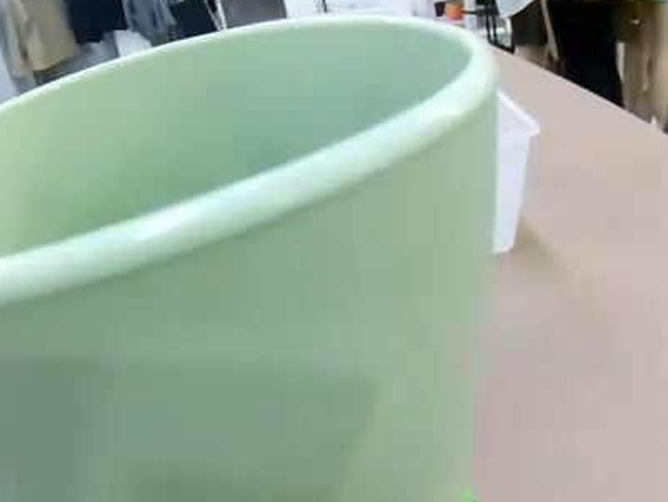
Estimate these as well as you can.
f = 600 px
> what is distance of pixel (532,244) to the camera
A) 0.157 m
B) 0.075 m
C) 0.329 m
C) 0.329 m
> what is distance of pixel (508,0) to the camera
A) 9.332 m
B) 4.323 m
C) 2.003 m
C) 2.003 m
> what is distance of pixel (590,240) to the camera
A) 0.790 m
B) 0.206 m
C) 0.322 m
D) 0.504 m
C) 0.322 m
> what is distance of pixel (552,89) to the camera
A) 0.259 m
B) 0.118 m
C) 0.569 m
C) 0.569 m
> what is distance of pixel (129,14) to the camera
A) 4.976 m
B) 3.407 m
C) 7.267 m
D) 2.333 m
B) 3.407 m
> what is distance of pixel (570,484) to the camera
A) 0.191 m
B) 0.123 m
A) 0.191 m
